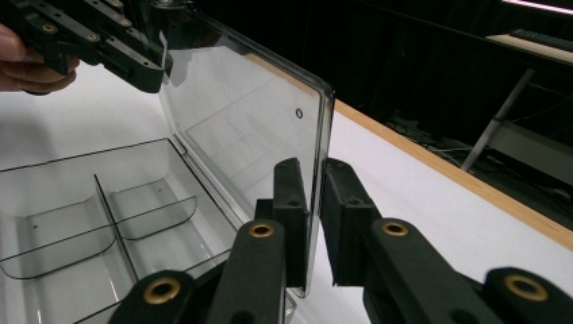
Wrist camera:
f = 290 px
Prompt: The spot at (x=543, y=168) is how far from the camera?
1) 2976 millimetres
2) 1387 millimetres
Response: 2) 1387 millimetres

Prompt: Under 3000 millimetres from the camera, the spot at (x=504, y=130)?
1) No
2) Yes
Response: 2) Yes

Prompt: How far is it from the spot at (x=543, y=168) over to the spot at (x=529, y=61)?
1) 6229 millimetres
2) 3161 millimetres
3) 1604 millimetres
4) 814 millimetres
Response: 4) 814 millimetres

